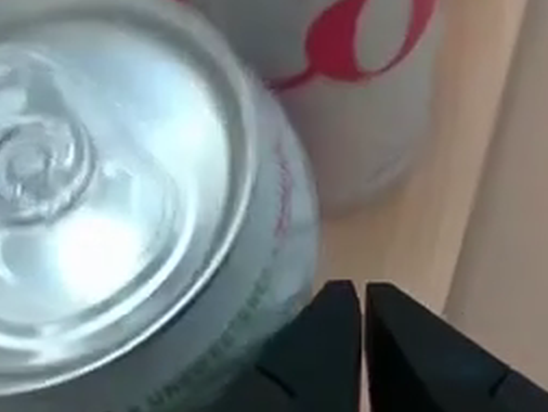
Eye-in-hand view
In camera coordinates, the pink-labelled can near [40, 207] has a depth of ten centimetres.
From the lens, the spot at [102, 382] is about nine centimetres away.
From the viewpoint, the spot at [523, 92] is farther than the spot at [241, 293] by approximately eighteen centimetres.
The segment joining the pink-labelled can near [40, 207] and the spot at [341, 96] has a length of eight centimetres.
Of the spot at [341, 96] and the spot at [126, 387], the more distant from the viewpoint is the spot at [341, 96].
Of the spot at [351, 252] and the spot at [27, 343], the lower depth value goes to the spot at [27, 343].
